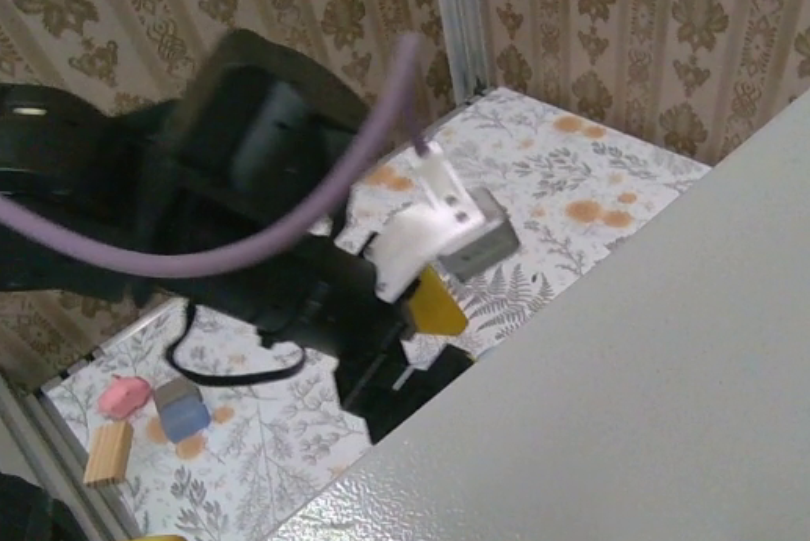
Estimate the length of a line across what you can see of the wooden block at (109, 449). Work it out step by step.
True size ≈ 6.1 cm
Edge pixels: (102, 485), (115, 422)
Size in pixels = √((115 - 102)² + (485 - 422)²) = 64 px
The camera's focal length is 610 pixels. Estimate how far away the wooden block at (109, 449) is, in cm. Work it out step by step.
Depth = focal length × true size / size in pixels = 610 × 6.1 / 64 = 58.1 cm
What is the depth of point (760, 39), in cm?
62.7
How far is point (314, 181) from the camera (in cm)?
25.6
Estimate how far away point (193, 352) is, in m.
0.64
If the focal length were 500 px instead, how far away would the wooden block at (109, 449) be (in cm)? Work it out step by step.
Depth = focal length × true size / size in pixels = 500 × 6.1 / 64 = 47.7 cm
